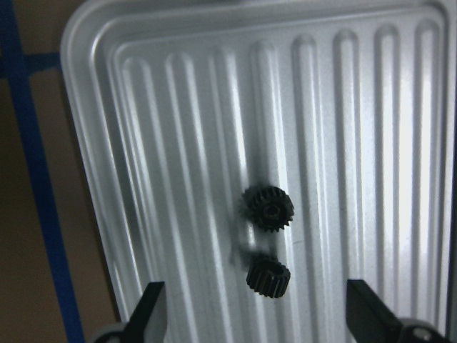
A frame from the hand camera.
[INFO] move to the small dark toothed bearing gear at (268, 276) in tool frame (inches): right 0.3, up 0.1 and forward 0.5
